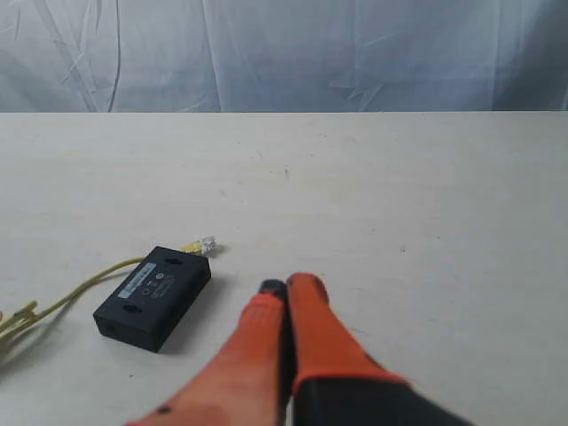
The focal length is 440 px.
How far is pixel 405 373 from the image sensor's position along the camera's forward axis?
303 mm

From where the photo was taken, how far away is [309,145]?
1.947ft

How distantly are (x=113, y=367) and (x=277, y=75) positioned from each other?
0.59 meters

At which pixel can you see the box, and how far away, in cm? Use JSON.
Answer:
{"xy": [152, 296], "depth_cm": 34.4}

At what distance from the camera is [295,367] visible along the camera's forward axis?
10.2 cm

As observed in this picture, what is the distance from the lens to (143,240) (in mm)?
444

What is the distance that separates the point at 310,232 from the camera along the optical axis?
1.436ft

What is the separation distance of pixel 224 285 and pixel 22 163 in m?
0.39

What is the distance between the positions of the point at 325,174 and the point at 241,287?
0.20m

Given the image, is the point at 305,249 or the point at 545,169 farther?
the point at 545,169

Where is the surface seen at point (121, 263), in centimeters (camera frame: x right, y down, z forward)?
(-15.2, 6.4, 41.1)

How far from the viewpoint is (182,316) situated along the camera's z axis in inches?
14.02

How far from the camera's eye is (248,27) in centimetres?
75.1

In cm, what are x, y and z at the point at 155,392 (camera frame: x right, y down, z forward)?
(-8.7, 13.6, 30.2)

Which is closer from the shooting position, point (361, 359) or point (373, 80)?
point (361, 359)

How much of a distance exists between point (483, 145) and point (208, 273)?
1.273 feet

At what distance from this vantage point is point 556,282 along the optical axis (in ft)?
1.19
